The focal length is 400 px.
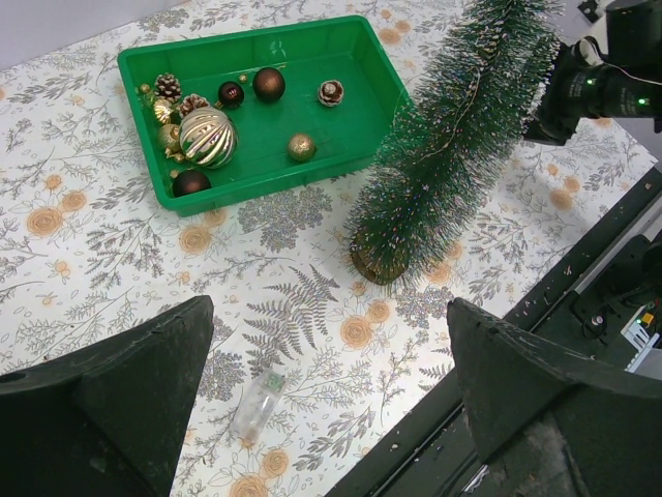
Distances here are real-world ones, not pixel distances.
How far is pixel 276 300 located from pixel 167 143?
253 millimetres

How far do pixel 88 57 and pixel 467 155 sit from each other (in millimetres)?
579

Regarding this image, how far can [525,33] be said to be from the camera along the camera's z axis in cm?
28.4

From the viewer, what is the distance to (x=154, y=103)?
0.544 meters

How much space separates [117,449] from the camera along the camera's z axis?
0.084 metres

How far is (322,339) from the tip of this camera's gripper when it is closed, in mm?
362

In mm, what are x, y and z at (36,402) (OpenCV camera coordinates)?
(-46, 23, 61)

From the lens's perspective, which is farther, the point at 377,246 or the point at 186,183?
the point at 186,183

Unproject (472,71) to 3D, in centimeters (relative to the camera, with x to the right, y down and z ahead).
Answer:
(10.2, -13.2, 29.3)

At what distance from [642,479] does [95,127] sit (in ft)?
2.134

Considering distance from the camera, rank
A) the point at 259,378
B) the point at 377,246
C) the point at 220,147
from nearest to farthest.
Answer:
the point at 377,246 < the point at 259,378 < the point at 220,147

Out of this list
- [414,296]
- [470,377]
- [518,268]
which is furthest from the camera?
[518,268]

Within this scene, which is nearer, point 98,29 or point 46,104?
point 46,104

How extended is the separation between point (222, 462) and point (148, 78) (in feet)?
1.680

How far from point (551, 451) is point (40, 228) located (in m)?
0.580

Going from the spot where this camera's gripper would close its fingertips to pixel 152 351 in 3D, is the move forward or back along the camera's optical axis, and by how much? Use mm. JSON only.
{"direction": "back", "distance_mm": 49}

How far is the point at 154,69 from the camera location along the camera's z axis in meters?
0.562

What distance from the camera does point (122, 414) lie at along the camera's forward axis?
86mm

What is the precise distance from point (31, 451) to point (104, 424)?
1.9 cm

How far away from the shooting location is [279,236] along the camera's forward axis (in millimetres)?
540

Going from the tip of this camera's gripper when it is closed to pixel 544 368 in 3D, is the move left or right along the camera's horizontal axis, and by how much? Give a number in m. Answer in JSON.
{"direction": "right", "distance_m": 0.045}

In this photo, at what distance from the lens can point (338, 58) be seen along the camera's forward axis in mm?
667

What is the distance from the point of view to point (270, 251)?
53.0 cm

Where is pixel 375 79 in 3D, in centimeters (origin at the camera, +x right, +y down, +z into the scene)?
(6.9, -27.3, 63.4)

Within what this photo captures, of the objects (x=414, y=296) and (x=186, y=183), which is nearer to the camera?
(x=186, y=183)

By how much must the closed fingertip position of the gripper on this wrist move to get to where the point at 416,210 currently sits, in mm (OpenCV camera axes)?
(80, -58, 229)

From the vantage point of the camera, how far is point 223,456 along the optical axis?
0.437 metres
